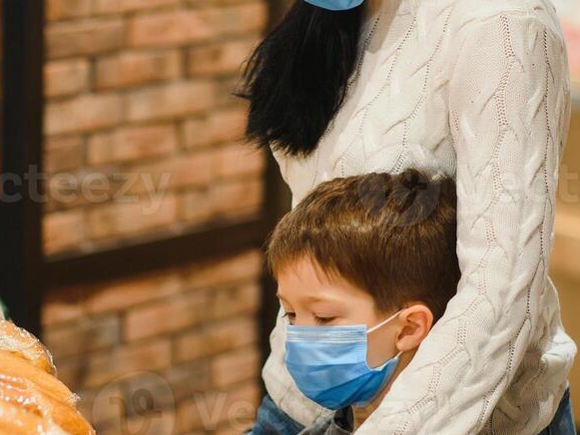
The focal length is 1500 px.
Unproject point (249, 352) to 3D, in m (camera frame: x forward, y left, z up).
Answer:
(4.23, 0.12, -0.38)

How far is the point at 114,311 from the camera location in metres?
3.80

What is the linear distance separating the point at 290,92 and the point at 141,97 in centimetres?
191

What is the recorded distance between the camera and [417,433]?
164 cm

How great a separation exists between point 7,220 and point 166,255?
501 mm

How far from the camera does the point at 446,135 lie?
5.97 feet

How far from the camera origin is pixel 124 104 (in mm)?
3767

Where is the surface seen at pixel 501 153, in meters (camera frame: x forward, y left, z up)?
(1.69, -0.24, 0.07)

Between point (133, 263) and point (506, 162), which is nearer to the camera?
point (506, 162)

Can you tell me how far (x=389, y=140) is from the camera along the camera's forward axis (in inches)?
72.6

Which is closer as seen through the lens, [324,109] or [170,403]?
[324,109]

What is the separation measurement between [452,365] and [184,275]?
2381mm

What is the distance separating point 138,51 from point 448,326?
226 centimetres

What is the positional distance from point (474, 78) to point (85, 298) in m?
2.16

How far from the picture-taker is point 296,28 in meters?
1.98

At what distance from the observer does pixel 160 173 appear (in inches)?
153

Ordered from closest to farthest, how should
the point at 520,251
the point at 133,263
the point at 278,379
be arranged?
the point at 520,251 → the point at 278,379 → the point at 133,263

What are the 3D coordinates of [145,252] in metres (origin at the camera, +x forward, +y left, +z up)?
(3.83, 0.37, -0.09)

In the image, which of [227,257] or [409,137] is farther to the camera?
[227,257]

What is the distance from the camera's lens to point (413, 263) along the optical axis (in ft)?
5.77

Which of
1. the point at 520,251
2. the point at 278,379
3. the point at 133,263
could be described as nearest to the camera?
the point at 520,251

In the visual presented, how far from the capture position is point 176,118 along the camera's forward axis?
391 centimetres

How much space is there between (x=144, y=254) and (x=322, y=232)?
212 centimetres
